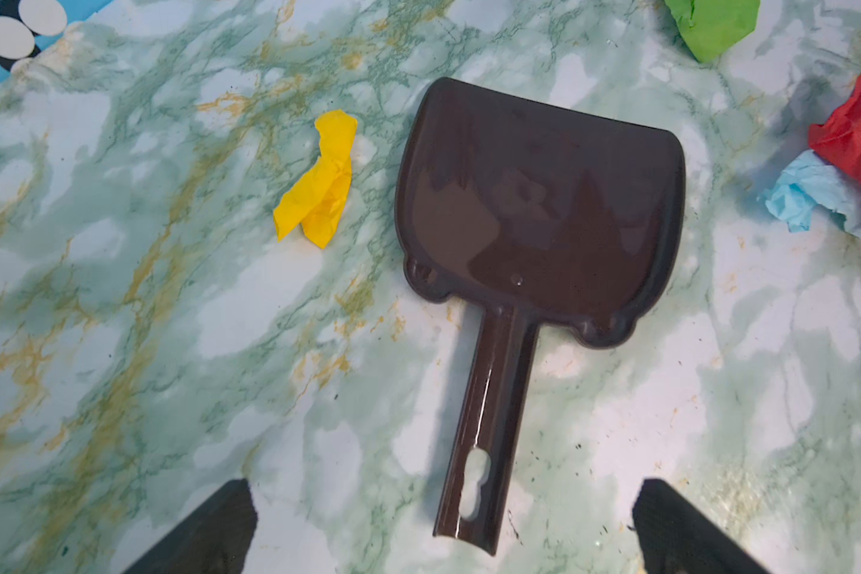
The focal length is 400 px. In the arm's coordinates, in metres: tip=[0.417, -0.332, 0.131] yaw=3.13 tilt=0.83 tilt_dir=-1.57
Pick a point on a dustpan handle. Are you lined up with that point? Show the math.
Dustpan handle: pixel (506, 341)
Spot straight below the gripper: (439, 466)
Offset right in the picture: about 0.036 m
Offset up in the picture: about 0.056 m
Picture right, in the arm's axes = (cos(yaw), sin(yaw)) = (cos(3.13), sin(3.13)) = (-1.000, 0.012)
Picture up, in the arm's axes = (-sin(yaw), cos(yaw)) = (-0.012, -1.000)
Move = offset right * picture right + offset up * picture up = 0.036 * (-1.000, 0.012) + 0.056 * (-0.012, -1.000) = (-0.037, -0.056) m
Target = tip + move = (0.417, -0.332) + (-0.037, -0.056) = (0.380, -0.388) m
Distance to move = sqrt((-0.037)^2 + (-0.056)^2) = 0.067 m
Lined up (within 0.02 m)? 0.067 >= 0.02, so no
